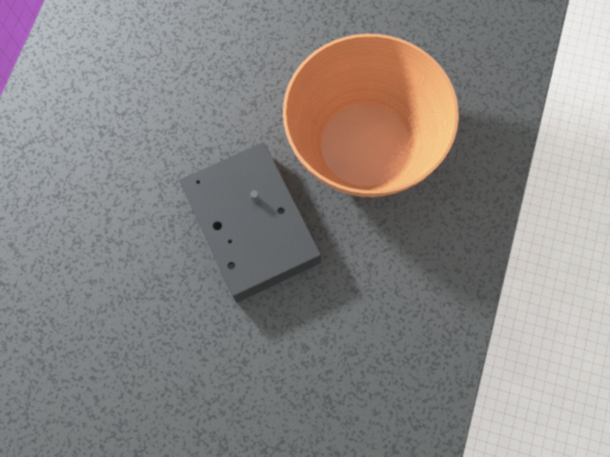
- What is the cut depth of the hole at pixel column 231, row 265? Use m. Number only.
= 0.008
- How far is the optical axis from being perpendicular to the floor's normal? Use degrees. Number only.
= 73
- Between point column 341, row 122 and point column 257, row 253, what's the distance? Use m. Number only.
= 0.173
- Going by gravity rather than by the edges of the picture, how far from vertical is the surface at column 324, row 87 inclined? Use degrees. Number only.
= 26
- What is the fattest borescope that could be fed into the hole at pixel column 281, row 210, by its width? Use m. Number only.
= 0.007
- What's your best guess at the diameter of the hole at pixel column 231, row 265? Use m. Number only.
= 0.008
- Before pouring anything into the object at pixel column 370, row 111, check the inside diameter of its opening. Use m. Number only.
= 0.159
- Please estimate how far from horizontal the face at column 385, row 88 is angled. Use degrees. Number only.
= 61
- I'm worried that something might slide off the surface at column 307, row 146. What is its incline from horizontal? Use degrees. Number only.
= 63
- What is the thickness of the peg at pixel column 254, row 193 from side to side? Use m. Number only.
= 0.007
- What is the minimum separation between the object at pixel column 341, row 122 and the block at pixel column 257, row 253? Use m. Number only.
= 0.030
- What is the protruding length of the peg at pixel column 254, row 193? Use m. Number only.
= 0.016
